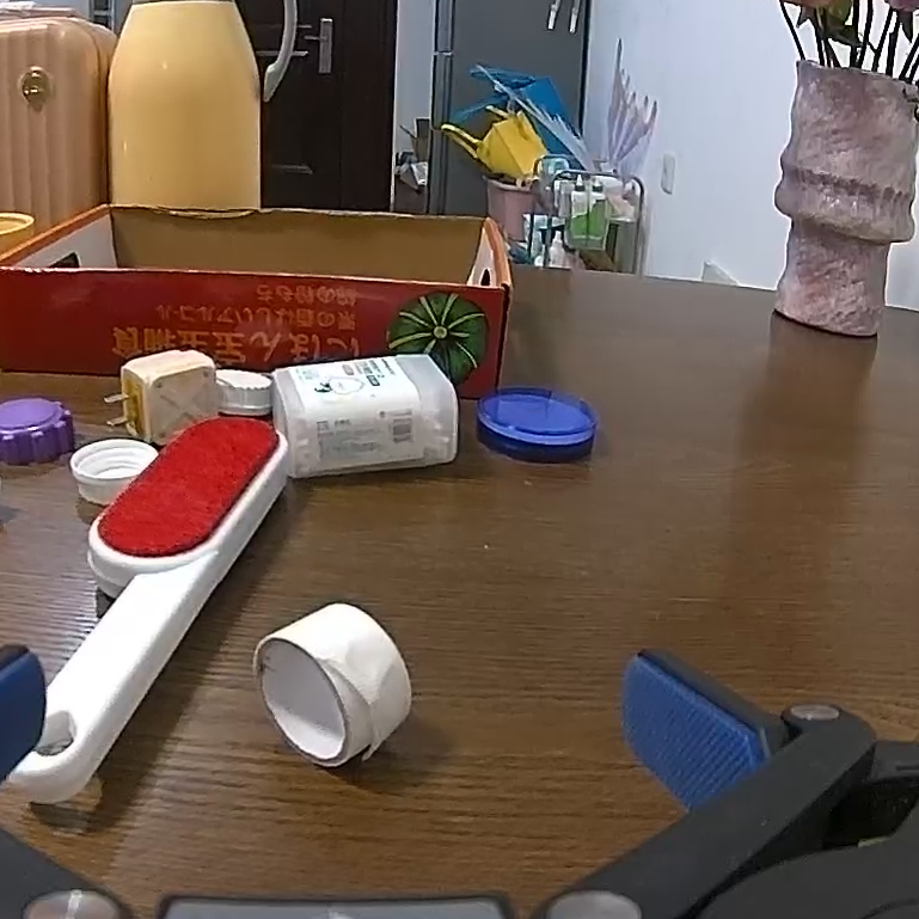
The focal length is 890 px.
Operator: Can you tell me whether the white tape roll at x=331, y=675 or the white container at x=350, y=416 is closer to the camera?
Robot: The nearer one is the white tape roll.
Operator: Tell me the actual length of the white container at x=350, y=416.
Robot: around 8.8 centimetres
Operator: What depth does the camera see the red cardboard box at?
Robot: It's about 51.0 centimetres away.
